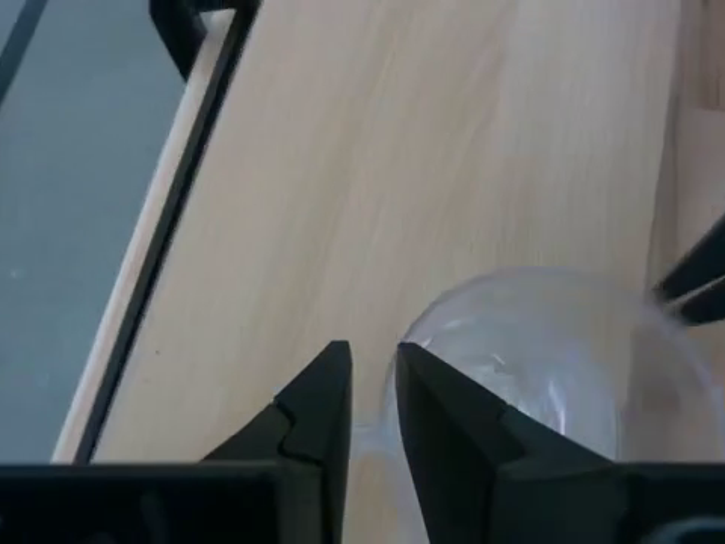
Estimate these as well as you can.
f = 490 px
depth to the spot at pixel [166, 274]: 25.2 cm
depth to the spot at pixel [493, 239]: 23.7 cm
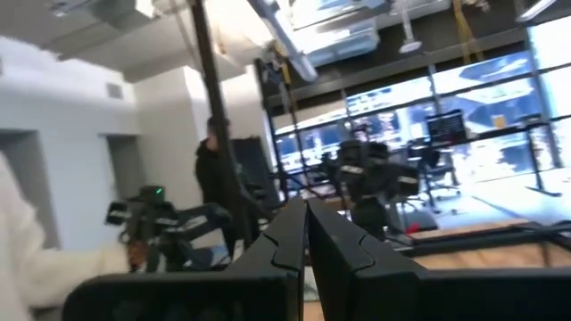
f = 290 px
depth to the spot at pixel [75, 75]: 357.5 cm
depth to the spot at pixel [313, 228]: 9.1 cm
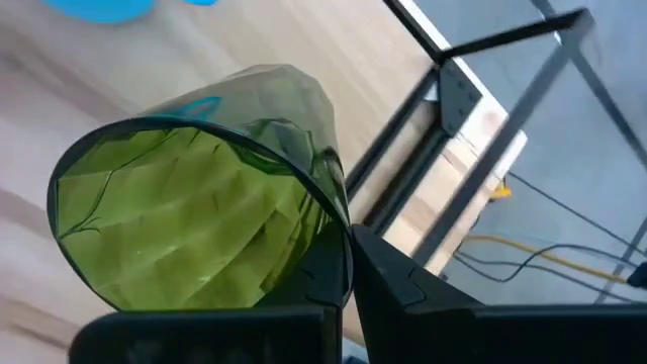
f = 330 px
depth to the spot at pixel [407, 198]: 35.4 cm
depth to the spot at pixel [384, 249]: 8.5 cm
